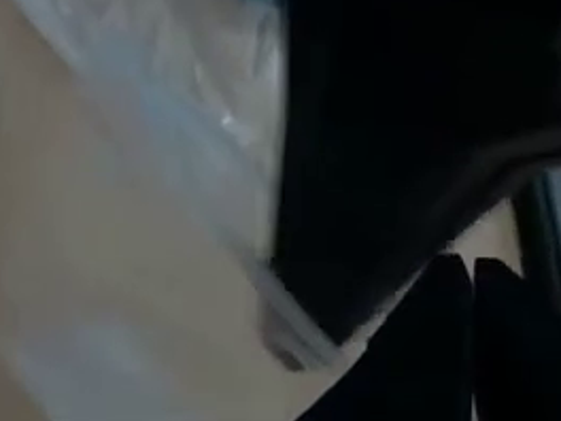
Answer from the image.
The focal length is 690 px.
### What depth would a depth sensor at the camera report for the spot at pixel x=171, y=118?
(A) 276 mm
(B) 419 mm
A

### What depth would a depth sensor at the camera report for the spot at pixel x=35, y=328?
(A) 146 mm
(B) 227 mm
B

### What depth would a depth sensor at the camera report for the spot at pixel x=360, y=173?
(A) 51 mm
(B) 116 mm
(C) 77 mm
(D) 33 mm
B

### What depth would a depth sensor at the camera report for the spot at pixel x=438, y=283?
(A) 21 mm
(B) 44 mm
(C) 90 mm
C

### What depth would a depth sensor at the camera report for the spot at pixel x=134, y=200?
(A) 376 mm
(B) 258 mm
B

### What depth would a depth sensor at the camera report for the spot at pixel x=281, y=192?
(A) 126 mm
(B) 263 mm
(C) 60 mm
A

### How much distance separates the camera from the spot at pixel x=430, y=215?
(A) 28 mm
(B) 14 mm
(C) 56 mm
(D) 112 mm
D

